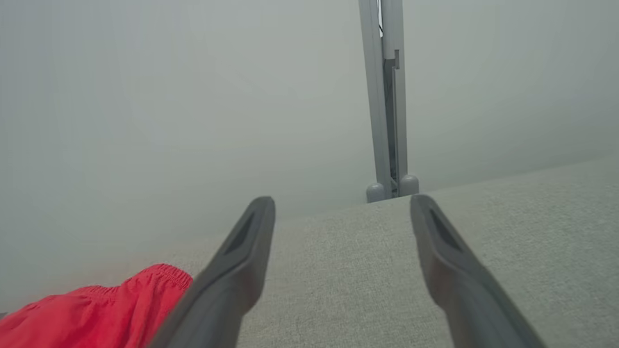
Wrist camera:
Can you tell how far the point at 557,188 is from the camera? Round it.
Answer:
37 centimetres or so.
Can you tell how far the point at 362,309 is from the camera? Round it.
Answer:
27 centimetres or so.
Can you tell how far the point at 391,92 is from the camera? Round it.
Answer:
63 centimetres or so.
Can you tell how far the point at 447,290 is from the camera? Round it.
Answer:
7 centimetres or so.
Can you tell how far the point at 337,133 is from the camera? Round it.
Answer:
65 centimetres or so.
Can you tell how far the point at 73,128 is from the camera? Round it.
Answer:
64 centimetres or so.
